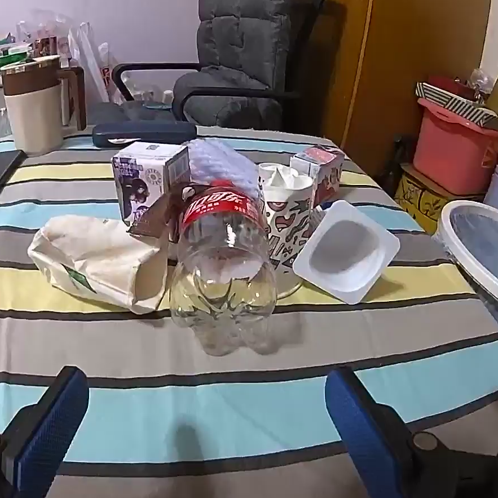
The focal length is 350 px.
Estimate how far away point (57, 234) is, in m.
0.221
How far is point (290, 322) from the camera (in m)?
0.226
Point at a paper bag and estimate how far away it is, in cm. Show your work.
Location: (89, 258)
Edges: (87, 299), (111, 219)
Size in pixels = sqrt((111 - 87)^2 + (299 - 219)^2) = 84 px
Physical size: about 5.6 cm
Distance = focal length * physical size / size in pixels = 350 * 5.6 / 84 = 23.3 cm
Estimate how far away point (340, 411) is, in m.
0.098
